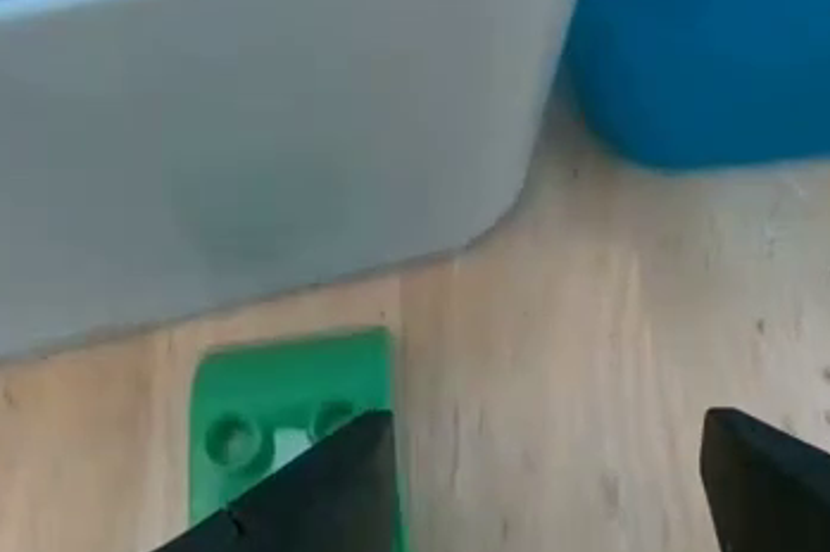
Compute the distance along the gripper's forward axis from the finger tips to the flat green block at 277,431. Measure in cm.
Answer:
1.3
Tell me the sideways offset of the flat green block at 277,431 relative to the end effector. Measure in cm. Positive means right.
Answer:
-4.2
